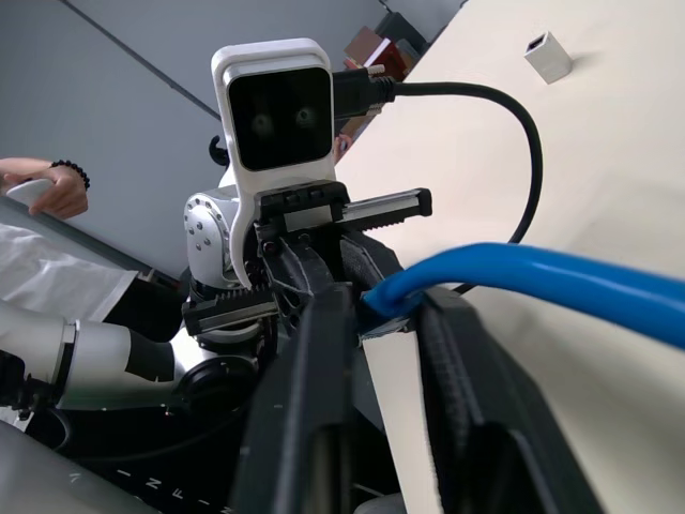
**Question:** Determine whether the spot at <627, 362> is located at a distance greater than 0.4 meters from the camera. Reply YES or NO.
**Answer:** NO.

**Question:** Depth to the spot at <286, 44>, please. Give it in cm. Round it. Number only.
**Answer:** 16

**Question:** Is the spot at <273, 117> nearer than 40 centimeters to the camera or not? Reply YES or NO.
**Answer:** YES.

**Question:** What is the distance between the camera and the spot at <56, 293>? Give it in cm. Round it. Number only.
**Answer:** 79

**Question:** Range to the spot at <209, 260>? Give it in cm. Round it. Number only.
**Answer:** 28

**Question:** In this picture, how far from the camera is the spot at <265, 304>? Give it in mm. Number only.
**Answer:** 188

